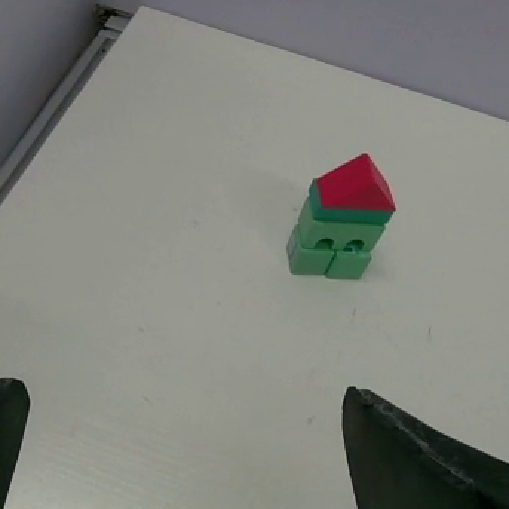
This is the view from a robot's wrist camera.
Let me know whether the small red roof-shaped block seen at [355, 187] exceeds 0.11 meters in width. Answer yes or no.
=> no
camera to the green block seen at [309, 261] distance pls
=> 46.9 centimeters or so.
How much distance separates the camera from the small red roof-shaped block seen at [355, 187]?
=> Roughly 41.7 centimeters from the viewpoint.
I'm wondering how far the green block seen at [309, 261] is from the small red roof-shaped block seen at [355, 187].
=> About 7.4 centimeters apart.
